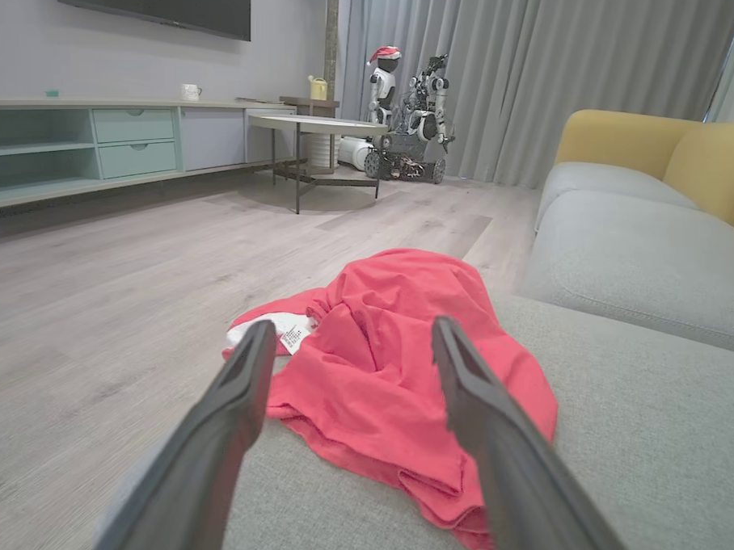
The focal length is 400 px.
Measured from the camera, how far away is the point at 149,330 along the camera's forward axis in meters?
1.004

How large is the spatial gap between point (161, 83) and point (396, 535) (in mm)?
2579

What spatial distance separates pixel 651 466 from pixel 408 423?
0.562ft

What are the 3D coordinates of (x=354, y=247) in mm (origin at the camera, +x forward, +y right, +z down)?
(1724, -56, -118)

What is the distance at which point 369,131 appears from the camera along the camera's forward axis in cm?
209.8

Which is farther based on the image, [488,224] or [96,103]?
[488,224]

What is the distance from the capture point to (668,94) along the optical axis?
299.5 cm

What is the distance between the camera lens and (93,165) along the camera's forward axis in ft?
5.462

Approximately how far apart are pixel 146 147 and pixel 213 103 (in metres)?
0.490

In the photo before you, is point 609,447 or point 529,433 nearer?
point 529,433

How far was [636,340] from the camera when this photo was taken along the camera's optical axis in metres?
0.439

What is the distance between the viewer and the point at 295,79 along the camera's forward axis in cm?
322.6

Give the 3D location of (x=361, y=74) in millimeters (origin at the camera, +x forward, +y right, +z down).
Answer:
(3821, -53, -1896)

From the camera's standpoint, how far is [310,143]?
3377 mm

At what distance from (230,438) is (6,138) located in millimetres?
2100

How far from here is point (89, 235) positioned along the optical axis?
1565 mm

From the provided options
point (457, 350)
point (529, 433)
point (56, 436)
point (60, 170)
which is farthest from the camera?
point (60, 170)

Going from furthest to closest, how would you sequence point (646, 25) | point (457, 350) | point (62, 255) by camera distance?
point (646, 25) > point (62, 255) > point (457, 350)

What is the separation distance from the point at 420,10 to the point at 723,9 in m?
2.173

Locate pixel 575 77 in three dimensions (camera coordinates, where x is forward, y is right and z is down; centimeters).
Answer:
(320.1, 164.0, -155.1)

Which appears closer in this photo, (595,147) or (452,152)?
(595,147)

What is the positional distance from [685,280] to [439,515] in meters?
0.682

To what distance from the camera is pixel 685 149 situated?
2.112 meters
